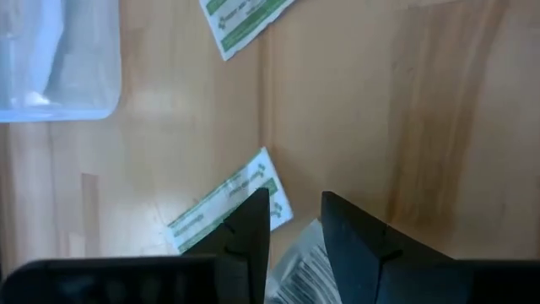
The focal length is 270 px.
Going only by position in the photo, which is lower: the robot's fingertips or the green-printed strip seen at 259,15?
the robot's fingertips

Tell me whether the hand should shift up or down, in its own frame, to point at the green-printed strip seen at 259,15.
up

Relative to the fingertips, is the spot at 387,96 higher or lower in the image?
higher

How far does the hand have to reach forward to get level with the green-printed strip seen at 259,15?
1.9 in

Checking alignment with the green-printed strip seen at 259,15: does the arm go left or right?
left

